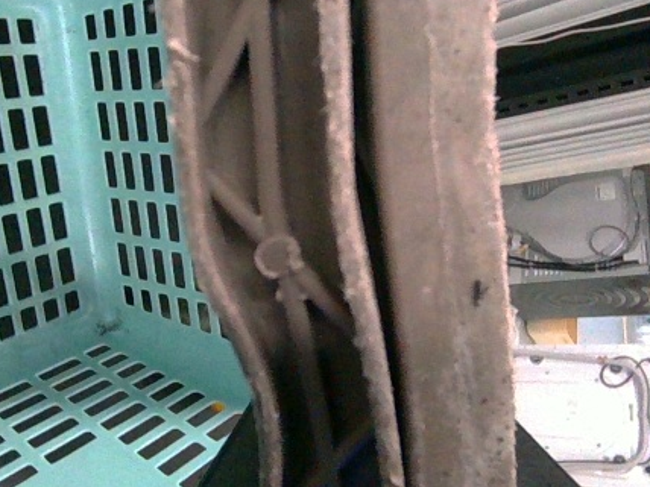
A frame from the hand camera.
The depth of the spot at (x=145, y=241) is 337 millimetres.
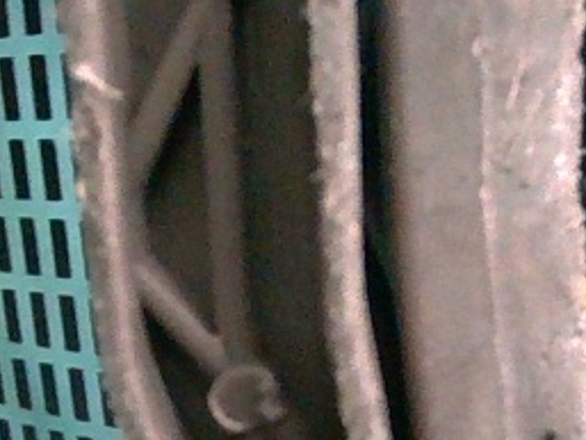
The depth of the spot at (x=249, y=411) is 74 millimetres.
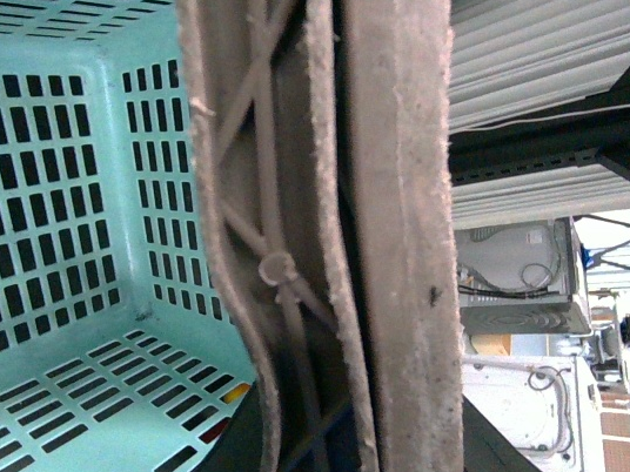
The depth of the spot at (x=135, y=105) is 318 millimetres.
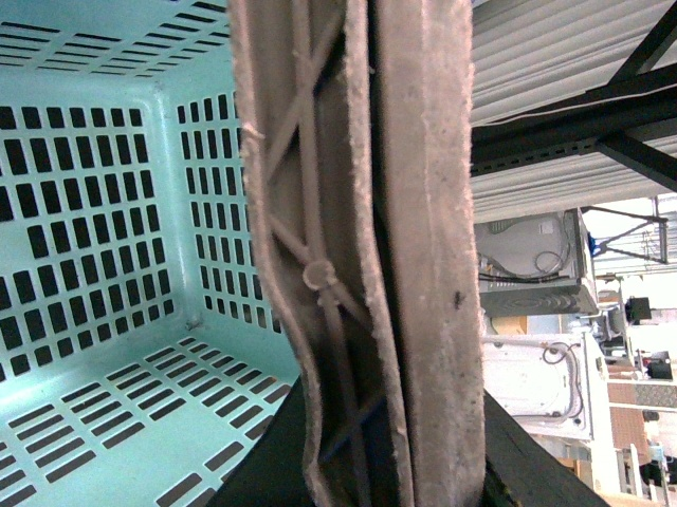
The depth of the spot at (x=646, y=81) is 627 millimetres.
